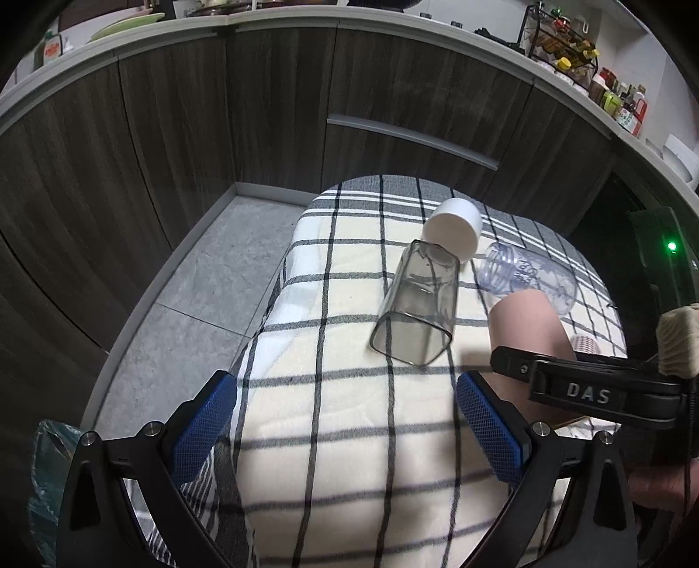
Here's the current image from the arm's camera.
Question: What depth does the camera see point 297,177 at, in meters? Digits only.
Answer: 0.96

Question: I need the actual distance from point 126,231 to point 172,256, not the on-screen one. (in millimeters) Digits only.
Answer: 255

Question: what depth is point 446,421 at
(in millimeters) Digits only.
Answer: 202

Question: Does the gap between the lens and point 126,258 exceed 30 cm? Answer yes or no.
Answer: Yes

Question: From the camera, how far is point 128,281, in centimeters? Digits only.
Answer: 58

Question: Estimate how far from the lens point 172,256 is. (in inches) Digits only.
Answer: 30

